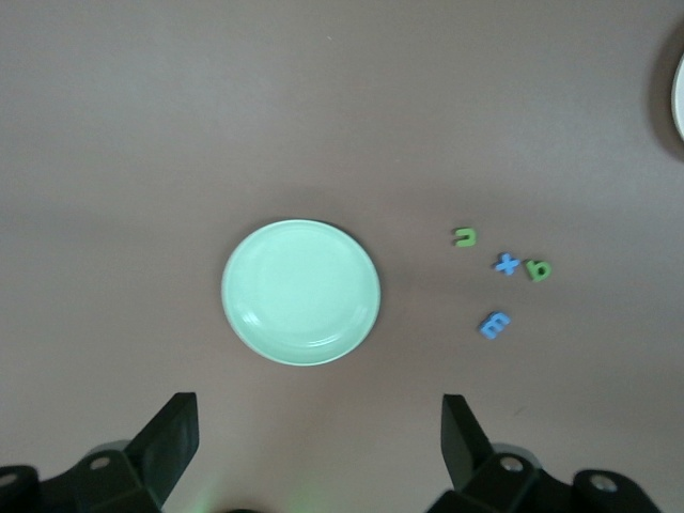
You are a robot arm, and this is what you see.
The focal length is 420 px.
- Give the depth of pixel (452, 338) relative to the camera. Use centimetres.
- ~57.6 cm
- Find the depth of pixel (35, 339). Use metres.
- ~0.577 m
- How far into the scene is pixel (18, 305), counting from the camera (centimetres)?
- ~56.2 cm
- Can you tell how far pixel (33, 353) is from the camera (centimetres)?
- ~58.2 cm
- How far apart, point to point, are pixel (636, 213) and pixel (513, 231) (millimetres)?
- ~159 mm
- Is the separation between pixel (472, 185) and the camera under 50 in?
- yes
